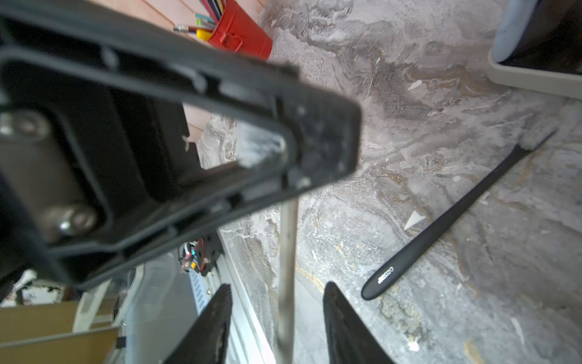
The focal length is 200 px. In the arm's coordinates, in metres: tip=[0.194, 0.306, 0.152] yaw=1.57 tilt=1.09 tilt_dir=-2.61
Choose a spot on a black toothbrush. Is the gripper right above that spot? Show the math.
Black toothbrush: at (401, 262)
Spot straight below the gripper: (383, 285)
Gap right in the picture ≈ 0.019 m
Gap up in the picture ≈ 0.019 m
Picture right, in the arm's axes = (cos(yaw), sin(yaw)) = (cos(1.57), sin(1.57)) = (0.001, 1.000)
Picture up, in the arm's axes = (-sin(yaw), cos(yaw)) = (-1.000, 0.001)
Move = gap right × picture right + gap up × picture up = 0.019 × (0.001, 1.000) + 0.019 × (-1.000, 0.001) = (-0.019, 0.019) m
New position = tip + move = (0.194, 0.306) + (-0.019, 0.019) = (0.175, 0.325) m
Distance to move = √((-0.019)² + 0.019²) = 0.027 m
Lined up (within 0.02 m)? 0.027 ≥ 0.02, so no
